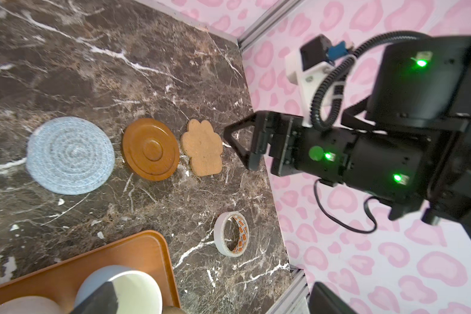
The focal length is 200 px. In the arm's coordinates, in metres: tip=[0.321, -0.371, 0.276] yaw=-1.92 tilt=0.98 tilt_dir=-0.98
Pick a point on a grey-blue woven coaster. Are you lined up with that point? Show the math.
Grey-blue woven coaster: pixel (71, 151)
Spot straight below the gripper: (85, 257)
Error right in the image: about -0.038 m
Error up in the image: about 0.135 m
Image right, in the arm's axes = (cos(yaw), sin(yaw)) = (cos(-1.92), sin(-1.92)) = (-0.342, -0.940)
Image up, in the arm's axes = (-sin(yaw), cos(yaw)) = (0.940, -0.342)
Move = error right * image right + error up * image up = -0.038 * (-0.342, -0.940) + 0.135 * (0.940, -0.342) = (0.140, -0.010) m
Target = tip + move = (0.321, -0.371) + (0.140, -0.010) = (0.461, -0.381) m
Distance to move = sqrt(0.140^2 + (-0.010)^2) = 0.140 m
Lined up (within 0.02 m)? 0.140 >= 0.02, so no
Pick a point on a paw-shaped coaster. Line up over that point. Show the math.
Paw-shaped coaster: pixel (201, 142)
Spot straight below the gripper: (85, 257)
Error right in the image: about 0.194 m
Error up in the image: about 0.213 m
Image right, in the arm's axes = (cos(yaw), sin(yaw)) = (cos(-1.92), sin(-1.92)) = (-0.342, -0.940)
Image up, in the arm's axes = (-sin(yaw), cos(yaw)) = (0.940, -0.342)
Move = error right * image right + error up * image up = 0.194 * (-0.342, -0.940) + 0.213 * (0.940, -0.342) = (0.134, -0.255) m
Target = tip + move = (0.321, -0.371) + (0.134, -0.255) = (0.455, -0.626) m
Distance to move = sqrt(0.134^2 + (-0.255)^2) = 0.288 m
Lined up before the move (within 0.02 m)? 0.288 >= 0.02, so no
